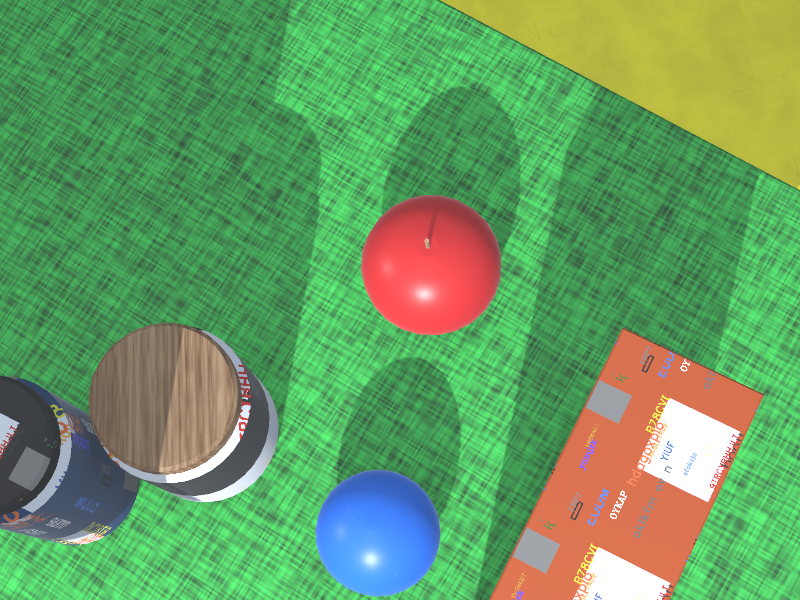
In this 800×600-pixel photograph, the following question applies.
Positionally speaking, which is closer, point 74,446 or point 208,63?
point 74,446

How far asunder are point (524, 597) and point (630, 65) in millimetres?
1168

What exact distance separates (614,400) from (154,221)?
1.183ft

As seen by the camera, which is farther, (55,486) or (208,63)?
(208,63)

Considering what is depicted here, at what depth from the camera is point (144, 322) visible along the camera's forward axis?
2.593ft

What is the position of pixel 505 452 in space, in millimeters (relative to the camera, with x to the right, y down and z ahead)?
(60, 86, 755)

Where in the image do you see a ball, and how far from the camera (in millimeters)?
[378,533], 683 millimeters

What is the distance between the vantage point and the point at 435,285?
2.339ft

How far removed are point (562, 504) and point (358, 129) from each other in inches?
13.47

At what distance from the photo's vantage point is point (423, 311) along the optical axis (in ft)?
2.362

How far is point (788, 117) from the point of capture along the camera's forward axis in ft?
5.162

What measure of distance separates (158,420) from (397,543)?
0.137 meters

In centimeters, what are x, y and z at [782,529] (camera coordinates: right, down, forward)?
(21.0, 12.6, 73.4)

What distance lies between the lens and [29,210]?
32.04 inches

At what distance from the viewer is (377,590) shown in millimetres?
696

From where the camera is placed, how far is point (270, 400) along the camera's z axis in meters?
0.753

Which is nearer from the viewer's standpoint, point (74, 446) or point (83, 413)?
point (74, 446)

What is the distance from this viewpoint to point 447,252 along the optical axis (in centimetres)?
71.4
